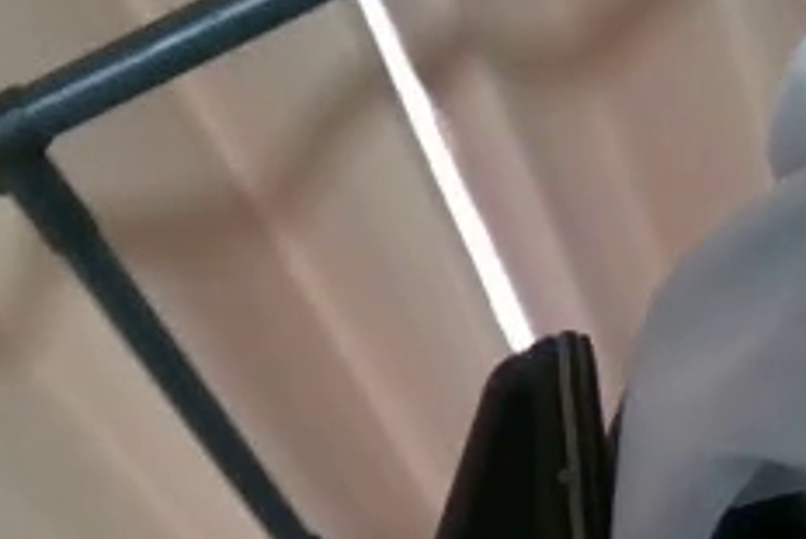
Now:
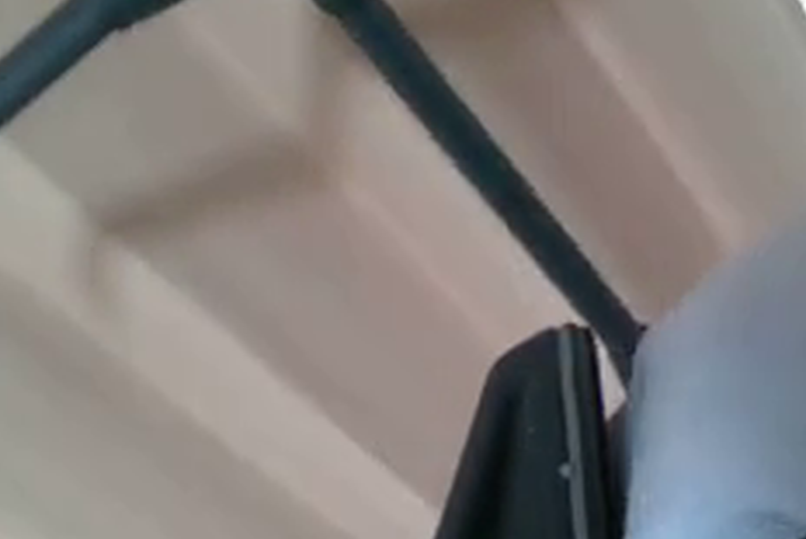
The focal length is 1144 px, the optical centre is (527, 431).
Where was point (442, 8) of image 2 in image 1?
[157, 227]
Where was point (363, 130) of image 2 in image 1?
[62, 326]
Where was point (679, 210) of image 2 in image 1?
[360, 418]
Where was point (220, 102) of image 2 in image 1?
out of view
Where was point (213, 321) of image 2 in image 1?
out of view
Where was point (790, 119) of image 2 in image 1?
[462, 355]
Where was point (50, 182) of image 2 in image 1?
out of view
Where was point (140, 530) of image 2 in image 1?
out of view
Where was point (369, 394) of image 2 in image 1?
out of view
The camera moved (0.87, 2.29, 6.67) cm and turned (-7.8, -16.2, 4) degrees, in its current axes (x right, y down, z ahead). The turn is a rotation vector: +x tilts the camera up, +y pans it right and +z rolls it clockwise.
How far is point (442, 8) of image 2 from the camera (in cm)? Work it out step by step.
Match in image 1: (157, 227)
Lens distortion: small
Without the rotation = (157, 227) rotated by (7.8, 16.2, -4) degrees = (468, 90)
Disparity in y = 90 - 8 = 82 px
Pixels from centre = 90 - 431 = -341 px
Depth = (focal length × move down - pixels from centre × move ahead) / disparity = (1144 × 2.29 - (-341) × 6.67) / 82 = (2619.76 - (-2274.47)) / 82 = 4894.23 / 82 = 59.7 cm
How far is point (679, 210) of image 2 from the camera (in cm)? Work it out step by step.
Match in image 1: (360, 418)
Lens distortion: small
Without the rotation = (360, 418) rotated by (7.8, 16.2, -4) degrees = (680, 261)
Disparity in y = 261 - 210 = 51 px
Pixels from centre = 261 - 431 = -170 px
Depth = (focal length × move down - pixels from centre × move ahead) / disparity = (1144 × 2.29 - (-170) × 6.67) / 51 = (2619.76 - (-1133.9)) / 51 = 3753.66 / 51 = 73.6 cm
